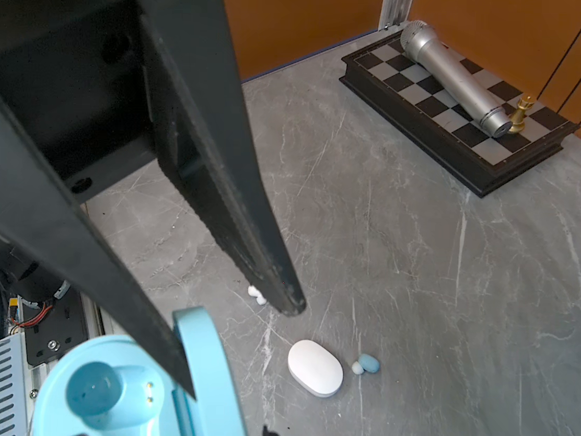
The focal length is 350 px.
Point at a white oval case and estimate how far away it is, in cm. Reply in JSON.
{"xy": [314, 368], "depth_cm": 35.9}
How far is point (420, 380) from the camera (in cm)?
36.7
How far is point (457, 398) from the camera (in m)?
0.355
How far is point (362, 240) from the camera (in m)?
0.461
